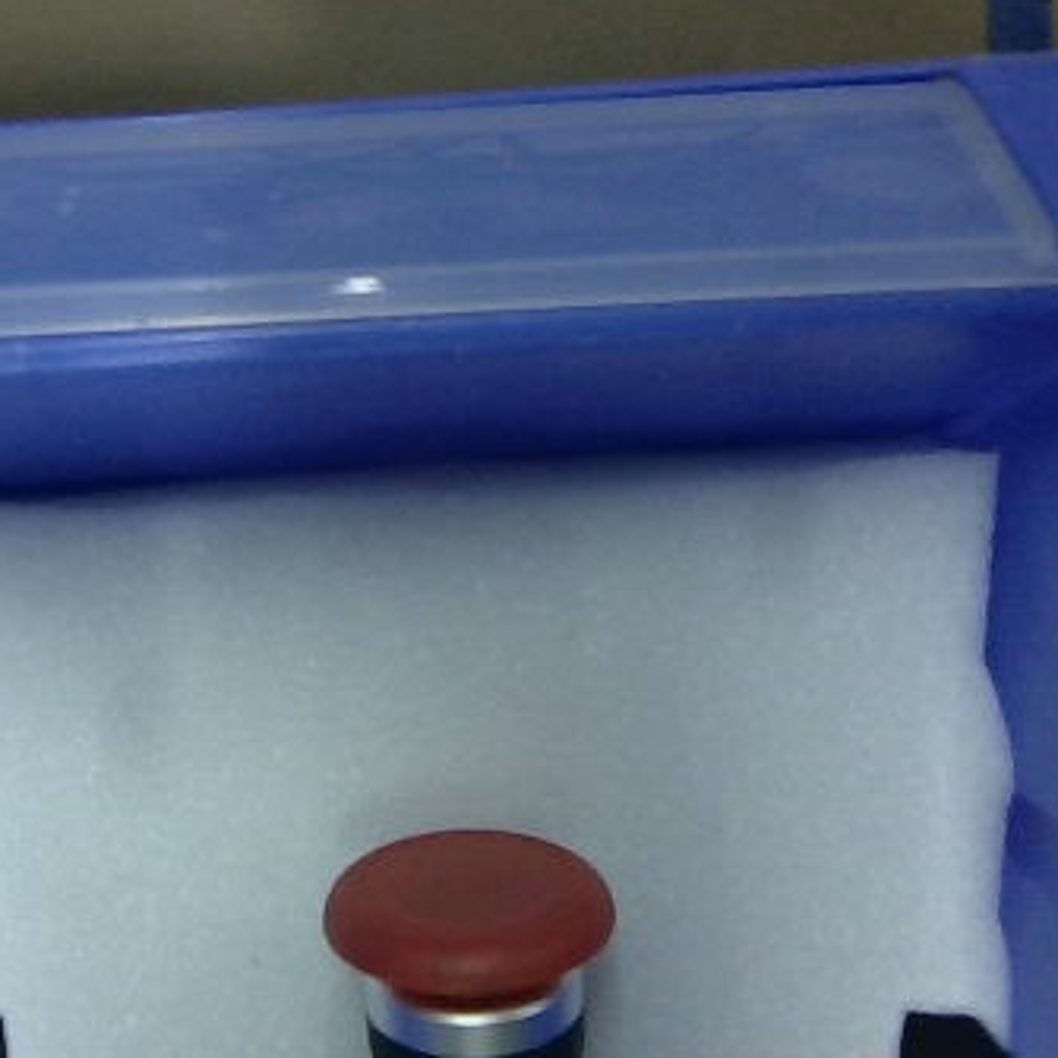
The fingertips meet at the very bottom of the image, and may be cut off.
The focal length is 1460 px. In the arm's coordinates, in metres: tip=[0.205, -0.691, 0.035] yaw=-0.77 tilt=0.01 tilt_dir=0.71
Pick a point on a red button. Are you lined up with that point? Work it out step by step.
Red button: pixel (459, 917)
Going straight down, the gripper lands at: (455, 978)
Error right in the image: about 0.000 m
Error up in the image: about 0.006 m
Image right, in the arm's axes = (cos(yaw), sin(yaw)) = (cos(-0.77), sin(-0.77)) = (0.718, -0.696)
Image up, in the arm's axes = (-sin(yaw), cos(yaw)) = (0.696, 0.718)
Move = error right * image right + error up * image up = 0.000 * (0.718, -0.696) + 0.006 * (0.696, 0.718) = (0.004, 0.004) m
New position = tip + move = (0.205, -0.691) + (0.004, 0.004) = (0.209, -0.687) m
Length of the move = sqrt(0.004^2 + 0.004^2) = 0.006 m
Lined up (within 0.02 m)? 0.006 < 0.02, so yes
